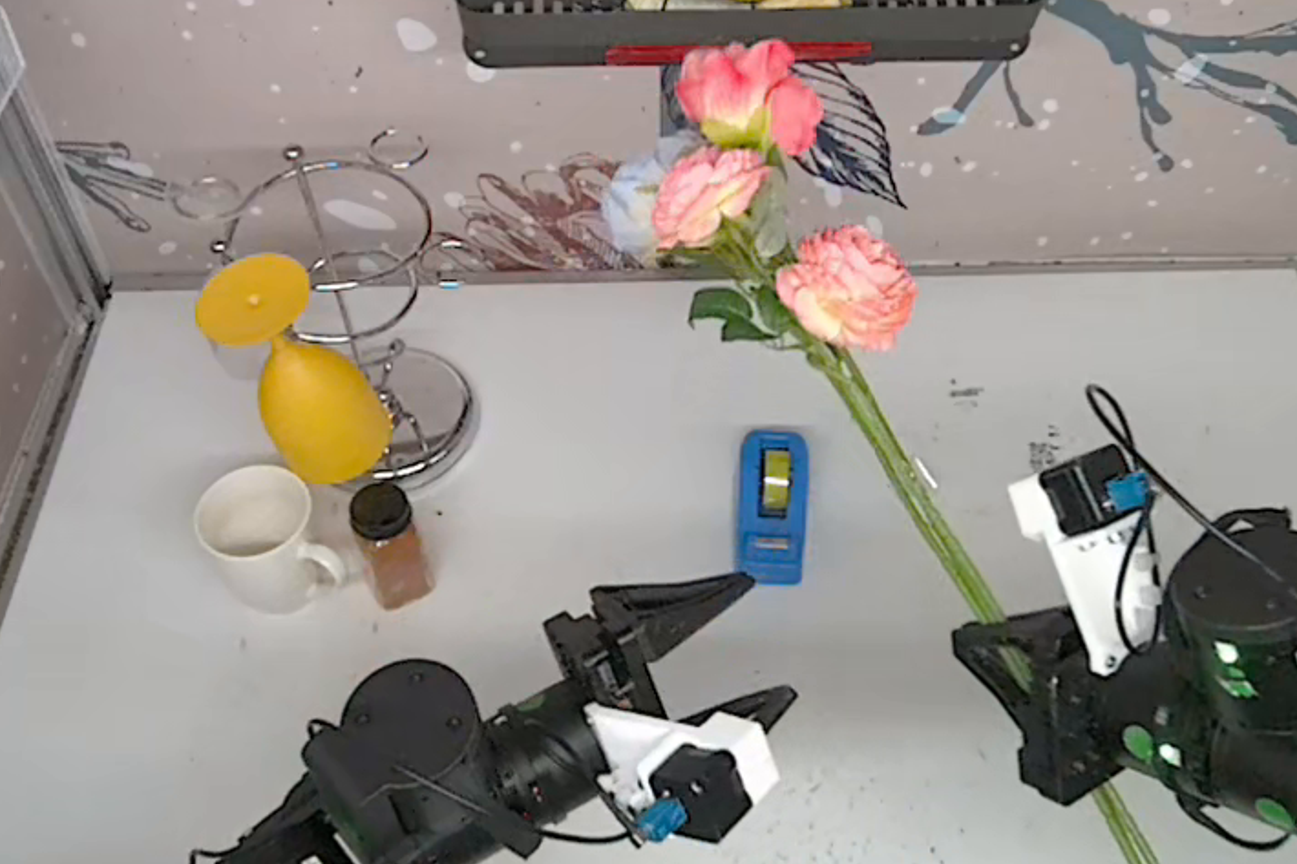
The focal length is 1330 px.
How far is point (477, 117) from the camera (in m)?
1.144
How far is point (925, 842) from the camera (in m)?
0.896
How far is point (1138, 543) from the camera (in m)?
0.541
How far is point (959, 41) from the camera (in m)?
0.937
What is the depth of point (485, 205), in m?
1.230
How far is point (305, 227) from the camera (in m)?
0.938
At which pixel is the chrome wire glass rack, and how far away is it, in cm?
(355, 214), 122.5 cm
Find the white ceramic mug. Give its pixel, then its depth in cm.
(254, 521), 99.1 cm
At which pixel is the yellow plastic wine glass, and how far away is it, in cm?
(320, 415), 92.1 cm
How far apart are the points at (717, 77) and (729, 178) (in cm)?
8.7
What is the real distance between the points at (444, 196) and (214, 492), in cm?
38.2
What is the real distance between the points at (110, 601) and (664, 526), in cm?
43.1
